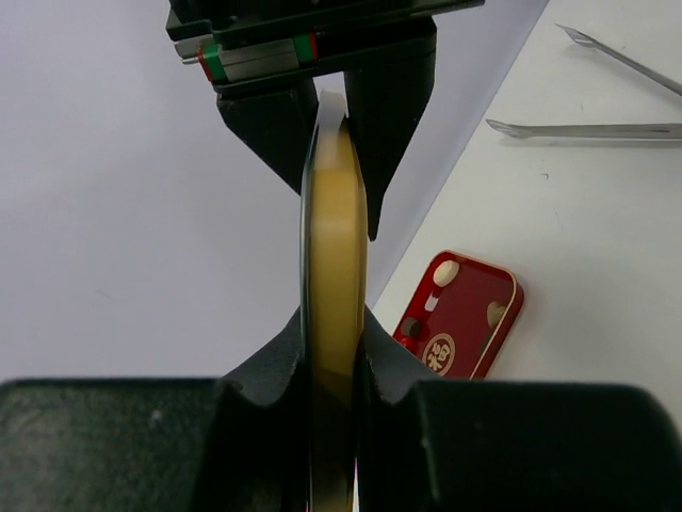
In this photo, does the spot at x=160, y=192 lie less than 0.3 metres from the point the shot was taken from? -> no
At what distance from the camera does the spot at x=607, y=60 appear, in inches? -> 17.7 inches
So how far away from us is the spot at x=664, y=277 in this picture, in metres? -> 0.299 metres
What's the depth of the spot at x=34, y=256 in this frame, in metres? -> 0.573 metres
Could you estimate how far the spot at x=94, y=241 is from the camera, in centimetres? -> 58.5 centimetres
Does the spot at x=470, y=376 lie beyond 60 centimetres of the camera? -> no
